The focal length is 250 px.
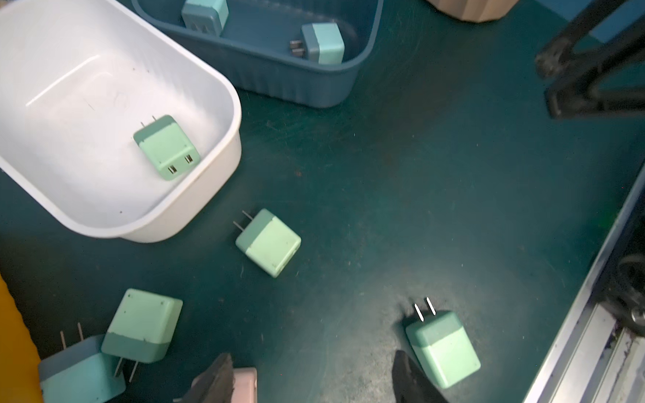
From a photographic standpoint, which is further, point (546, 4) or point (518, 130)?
point (546, 4)

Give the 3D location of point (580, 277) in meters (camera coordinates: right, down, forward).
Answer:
(0.262, 0.072, 0.256)

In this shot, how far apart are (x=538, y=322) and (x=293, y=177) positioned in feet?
0.886

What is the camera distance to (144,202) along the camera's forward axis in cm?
22.9

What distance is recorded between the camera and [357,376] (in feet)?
0.669

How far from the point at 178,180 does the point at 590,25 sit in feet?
0.977

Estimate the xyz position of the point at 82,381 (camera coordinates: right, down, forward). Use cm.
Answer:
(-17.0, 11.9, 16.1)

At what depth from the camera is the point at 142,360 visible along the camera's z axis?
0.557ft

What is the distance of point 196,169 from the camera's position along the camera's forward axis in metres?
0.183

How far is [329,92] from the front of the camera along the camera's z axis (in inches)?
10.30

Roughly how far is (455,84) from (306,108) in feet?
0.633

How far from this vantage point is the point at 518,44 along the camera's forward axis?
356 mm

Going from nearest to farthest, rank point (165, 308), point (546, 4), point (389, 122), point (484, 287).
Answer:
point (165, 308), point (484, 287), point (389, 122), point (546, 4)

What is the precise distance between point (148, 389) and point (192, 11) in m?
0.357

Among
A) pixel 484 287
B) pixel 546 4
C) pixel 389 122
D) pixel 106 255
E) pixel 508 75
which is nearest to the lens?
pixel 106 255

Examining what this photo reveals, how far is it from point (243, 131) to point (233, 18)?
6.29 inches

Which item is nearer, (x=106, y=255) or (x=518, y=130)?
(x=106, y=255)

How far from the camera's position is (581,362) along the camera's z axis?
229 millimetres

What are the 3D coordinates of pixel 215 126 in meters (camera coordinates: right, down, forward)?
(-0.114, -0.074, 0.261)

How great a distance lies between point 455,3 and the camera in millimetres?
344

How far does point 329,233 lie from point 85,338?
22.2 centimetres

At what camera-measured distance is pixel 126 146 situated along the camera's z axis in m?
0.246
